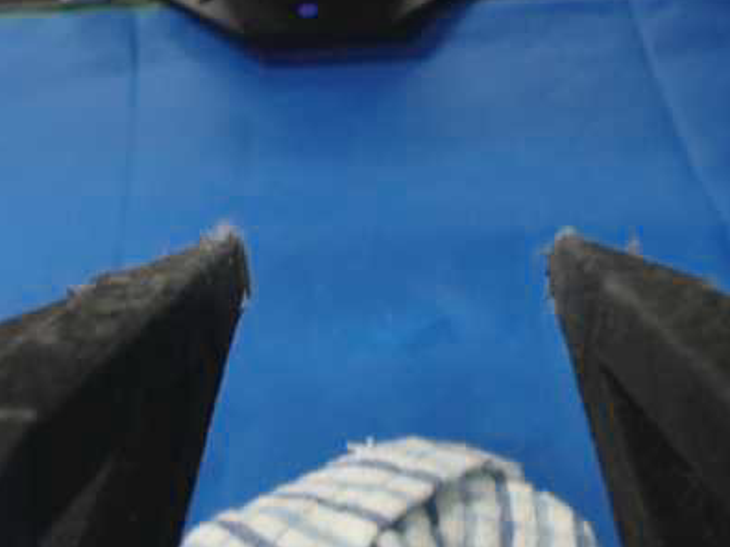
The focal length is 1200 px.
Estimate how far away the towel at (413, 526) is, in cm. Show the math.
True size ≈ 13.4 cm
Endpoints: (200, 526), (588, 526)
Size in the image = 588 − 200 = 388 px
Distance from the camera = focal length × true size / size in the image = 1200 × 13.4 / 388 = 41.4 cm
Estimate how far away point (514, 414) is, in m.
0.49
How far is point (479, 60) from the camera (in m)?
0.68
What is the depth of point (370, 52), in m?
0.69
